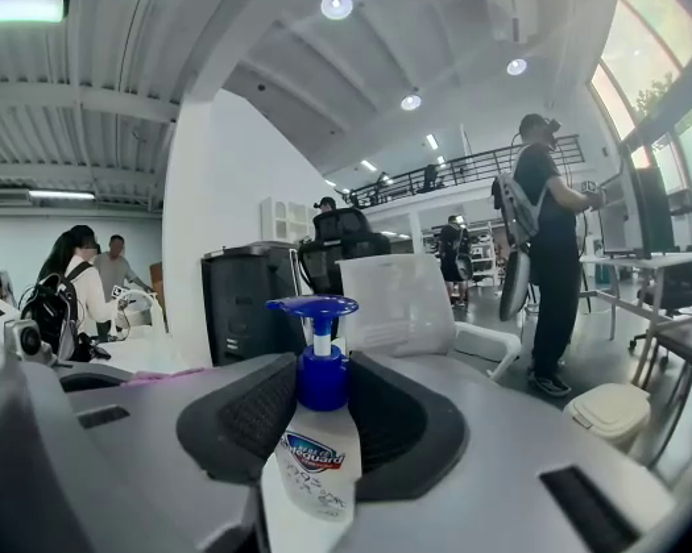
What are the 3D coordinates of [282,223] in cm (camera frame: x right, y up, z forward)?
(-81.3, 68.7, 243.1)

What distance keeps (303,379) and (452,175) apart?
18.970ft

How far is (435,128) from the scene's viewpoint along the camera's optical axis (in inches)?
165.81

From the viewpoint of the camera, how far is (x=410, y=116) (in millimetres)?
4304

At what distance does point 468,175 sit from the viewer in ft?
13.445

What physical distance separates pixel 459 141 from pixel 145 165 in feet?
24.199

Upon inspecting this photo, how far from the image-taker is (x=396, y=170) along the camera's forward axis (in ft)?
20.762

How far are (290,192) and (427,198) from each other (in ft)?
10.678

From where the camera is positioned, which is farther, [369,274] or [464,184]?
[464,184]

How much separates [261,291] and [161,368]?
640 mm

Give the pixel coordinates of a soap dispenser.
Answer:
(315,447)

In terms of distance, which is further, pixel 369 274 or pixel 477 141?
pixel 477 141

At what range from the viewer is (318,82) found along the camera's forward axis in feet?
11.056

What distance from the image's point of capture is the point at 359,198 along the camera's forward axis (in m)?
5.804

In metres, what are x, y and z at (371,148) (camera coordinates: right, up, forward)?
(0.803, 3.682, 5.108)

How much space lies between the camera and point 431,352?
81.7 centimetres

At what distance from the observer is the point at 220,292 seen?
3.662ft

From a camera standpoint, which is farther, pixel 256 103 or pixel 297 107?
pixel 297 107
